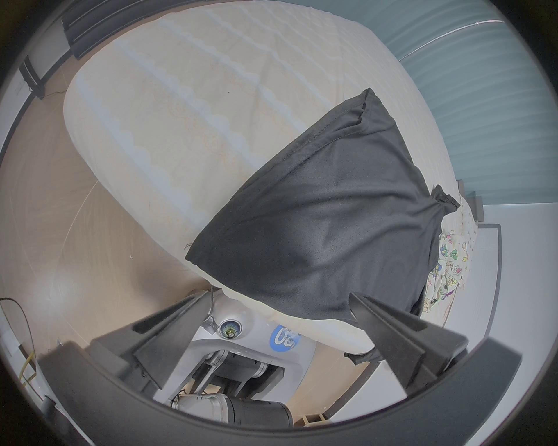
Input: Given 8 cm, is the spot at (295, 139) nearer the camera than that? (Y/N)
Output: N
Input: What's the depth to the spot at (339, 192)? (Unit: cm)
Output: That's 16.4 cm.
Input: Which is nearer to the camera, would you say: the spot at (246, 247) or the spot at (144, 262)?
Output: The spot at (246, 247), it seems.
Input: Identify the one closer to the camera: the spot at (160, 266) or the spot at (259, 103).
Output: Going with the spot at (259, 103).
